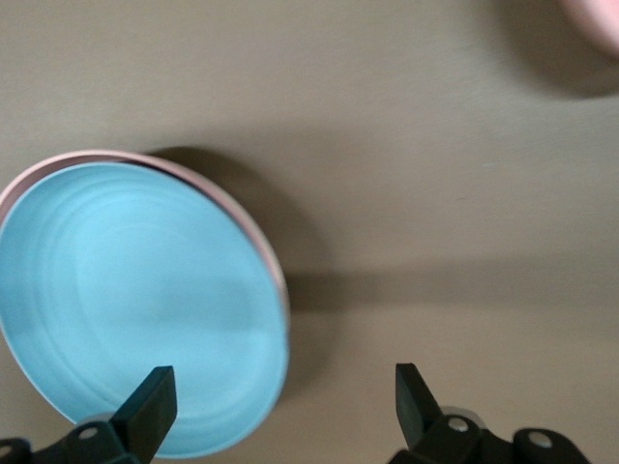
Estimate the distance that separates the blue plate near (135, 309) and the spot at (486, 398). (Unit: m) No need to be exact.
0.24 m

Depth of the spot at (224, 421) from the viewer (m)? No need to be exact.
0.24 m

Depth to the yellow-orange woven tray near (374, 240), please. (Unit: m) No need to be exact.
No yellow-orange woven tray in this image

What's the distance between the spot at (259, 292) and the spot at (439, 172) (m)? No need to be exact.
0.13 m

